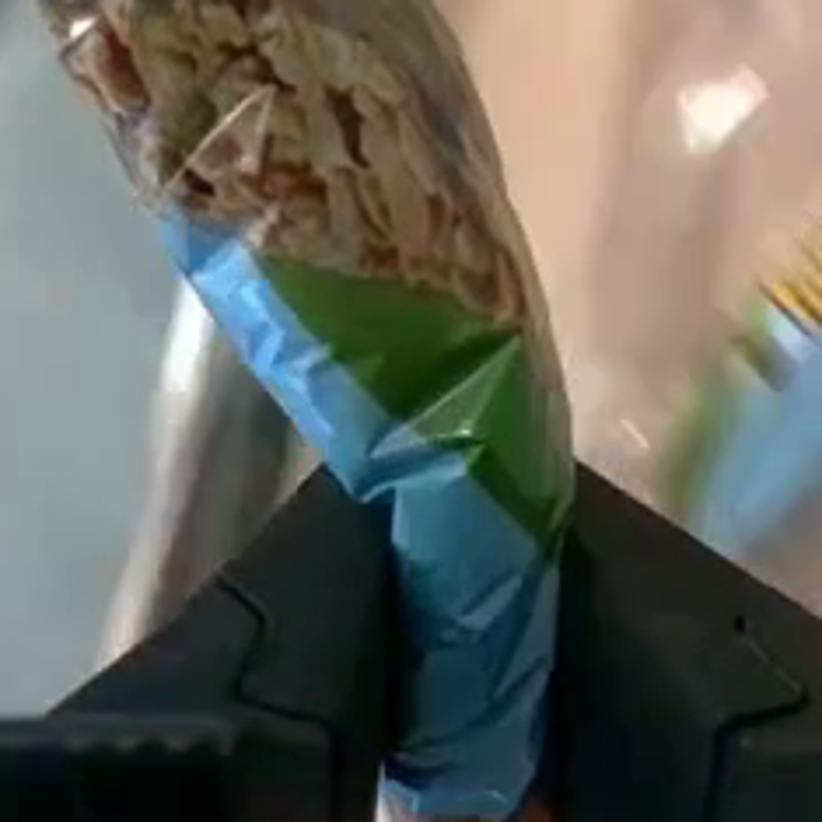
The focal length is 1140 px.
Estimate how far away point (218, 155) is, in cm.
8.0
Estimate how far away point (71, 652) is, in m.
1.40
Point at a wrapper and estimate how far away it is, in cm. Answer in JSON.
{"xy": [442, 589], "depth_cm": 8.2}
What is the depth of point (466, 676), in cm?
8.3
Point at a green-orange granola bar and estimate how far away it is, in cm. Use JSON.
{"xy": [288, 124], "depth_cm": 8.1}
